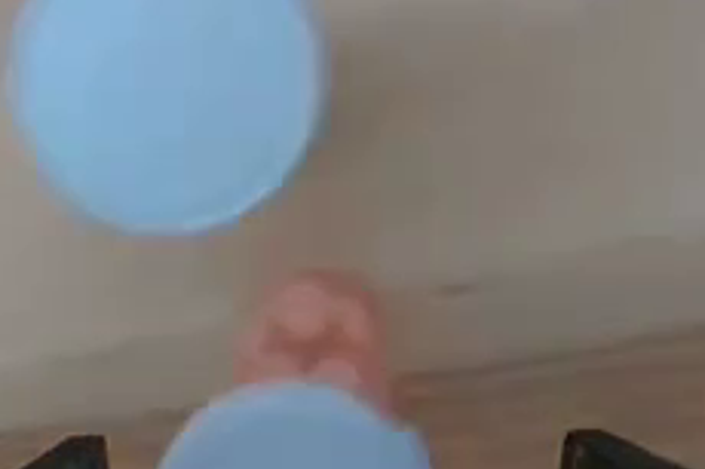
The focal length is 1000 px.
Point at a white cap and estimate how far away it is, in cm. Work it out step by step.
Pixel: (167, 81)
Edge pixels: (10, 75), (323, 75)
Size in the image = 323 - 10 = 313 px
Real size: about 2.6 cm
Depth = focal length * real size / size in the image = 1000 * 2.6 / 313 = 8.3 cm
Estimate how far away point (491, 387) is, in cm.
15.0
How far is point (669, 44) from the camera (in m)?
0.135
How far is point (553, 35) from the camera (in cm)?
13.6
